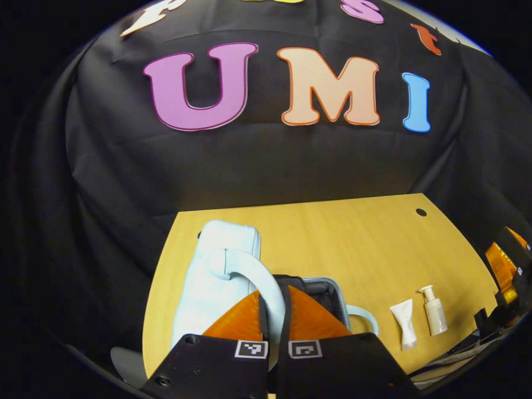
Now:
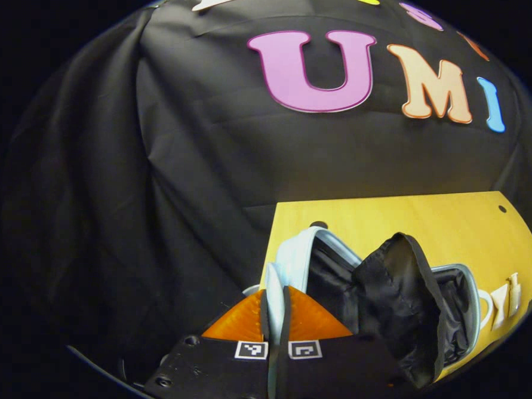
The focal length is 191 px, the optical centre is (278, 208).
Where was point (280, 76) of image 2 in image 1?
[165, 99]
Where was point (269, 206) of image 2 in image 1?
[171, 216]
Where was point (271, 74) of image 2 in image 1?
[157, 98]
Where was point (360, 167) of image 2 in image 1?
[245, 177]
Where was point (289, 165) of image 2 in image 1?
[180, 178]
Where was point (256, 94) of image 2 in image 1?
[148, 117]
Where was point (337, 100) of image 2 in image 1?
[213, 117]
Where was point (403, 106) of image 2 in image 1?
[283, 115]
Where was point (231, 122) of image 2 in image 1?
[132, 143]
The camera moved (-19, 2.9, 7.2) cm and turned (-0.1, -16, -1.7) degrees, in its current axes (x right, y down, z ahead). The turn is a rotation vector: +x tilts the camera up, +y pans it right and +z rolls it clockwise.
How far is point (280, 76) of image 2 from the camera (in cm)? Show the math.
Match in image 1: (165, 99)
Lens distortion: too large to triangulate
Estimated depth: about 37.8 cm
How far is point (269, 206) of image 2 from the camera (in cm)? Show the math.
Match in image 1: (171, 216)
Lens distortion: too large to triangulate
Estimated depth: about 69.8 cm
